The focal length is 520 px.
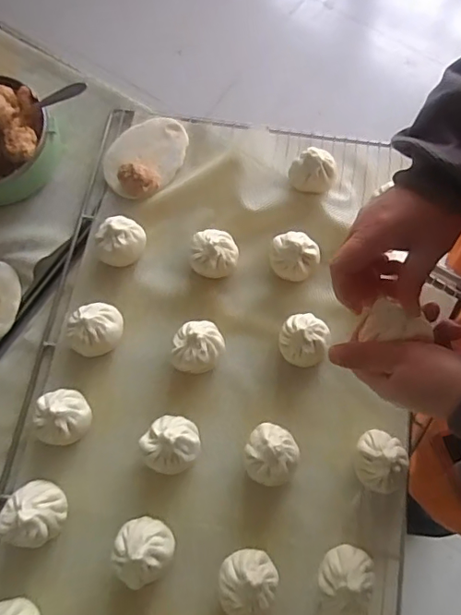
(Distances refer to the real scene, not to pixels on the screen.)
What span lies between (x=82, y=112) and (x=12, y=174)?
13.2cm

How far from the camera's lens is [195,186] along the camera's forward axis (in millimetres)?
598

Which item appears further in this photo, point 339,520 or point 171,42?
point 171,42

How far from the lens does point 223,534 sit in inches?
20.88

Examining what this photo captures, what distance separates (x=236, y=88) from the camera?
1.617 metres

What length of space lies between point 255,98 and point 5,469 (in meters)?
1.360

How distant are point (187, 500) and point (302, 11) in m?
1.653

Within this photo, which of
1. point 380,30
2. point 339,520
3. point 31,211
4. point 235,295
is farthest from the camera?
point 380,30

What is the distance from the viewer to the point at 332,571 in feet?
1.574

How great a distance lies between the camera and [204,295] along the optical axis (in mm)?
582

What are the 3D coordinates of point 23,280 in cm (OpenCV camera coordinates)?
(-22.8, -3.4, 61.1)

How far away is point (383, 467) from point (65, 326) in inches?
13.95

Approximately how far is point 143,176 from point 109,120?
0.399 ft

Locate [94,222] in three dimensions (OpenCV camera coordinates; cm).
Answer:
(-15.4, -10.0, 61.2)

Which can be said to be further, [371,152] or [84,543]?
[371,152]

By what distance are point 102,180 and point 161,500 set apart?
14.24 inches

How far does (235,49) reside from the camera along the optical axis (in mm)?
1635

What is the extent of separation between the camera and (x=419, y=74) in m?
1.529

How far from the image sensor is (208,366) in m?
0.543

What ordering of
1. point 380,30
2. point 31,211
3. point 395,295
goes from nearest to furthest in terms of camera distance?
1. point 395,295
2. point 31,211
3. point 380,30

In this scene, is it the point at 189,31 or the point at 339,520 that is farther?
the point at 189,31

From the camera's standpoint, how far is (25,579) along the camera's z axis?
0.525 meters

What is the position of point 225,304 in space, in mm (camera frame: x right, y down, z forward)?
(-4, -5, 577)
